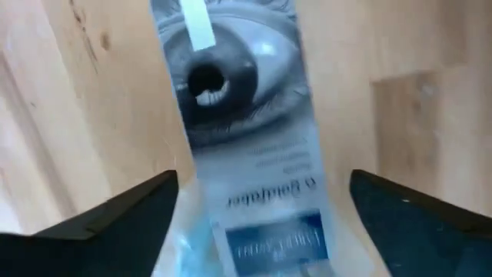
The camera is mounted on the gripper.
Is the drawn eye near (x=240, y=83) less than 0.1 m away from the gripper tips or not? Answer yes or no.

Yes

